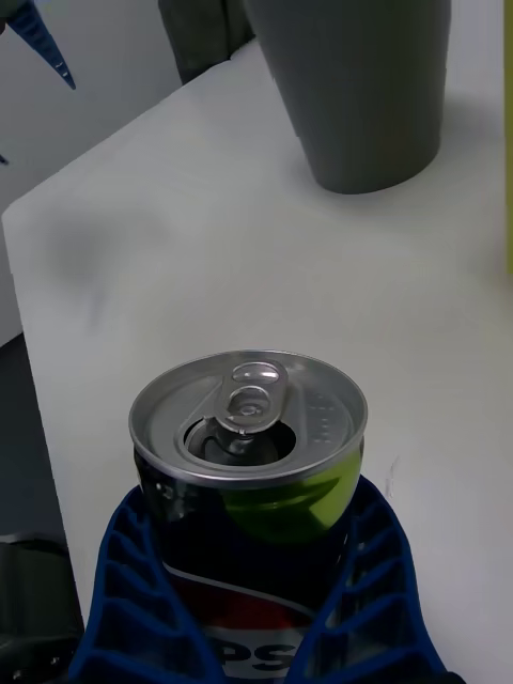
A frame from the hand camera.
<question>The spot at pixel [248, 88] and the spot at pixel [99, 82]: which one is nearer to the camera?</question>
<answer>the spot at pixel [248, 88]</answer>
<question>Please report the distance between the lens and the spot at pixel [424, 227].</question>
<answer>about 422 mm</answer>
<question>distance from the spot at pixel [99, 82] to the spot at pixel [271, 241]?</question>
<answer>about 879 mm</answer>
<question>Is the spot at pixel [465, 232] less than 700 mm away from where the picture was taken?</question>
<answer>yes</answer>
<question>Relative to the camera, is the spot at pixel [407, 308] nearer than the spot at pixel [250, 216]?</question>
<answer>yes</answer>
